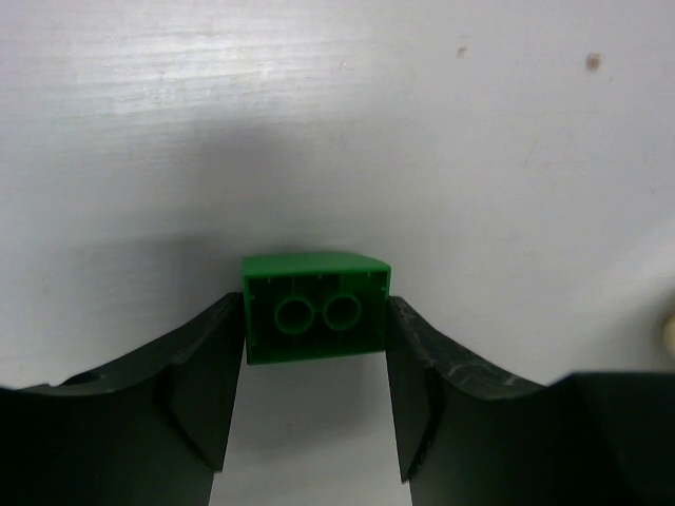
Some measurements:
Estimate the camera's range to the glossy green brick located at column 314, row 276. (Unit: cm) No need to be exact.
approx. 13cm
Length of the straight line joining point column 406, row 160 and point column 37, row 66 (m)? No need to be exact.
approx. 0.12m
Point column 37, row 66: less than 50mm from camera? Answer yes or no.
no
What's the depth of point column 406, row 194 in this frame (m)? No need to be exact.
approx. 0.15m
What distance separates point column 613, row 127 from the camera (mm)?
approx. 163mm
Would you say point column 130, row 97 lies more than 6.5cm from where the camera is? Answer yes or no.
yes
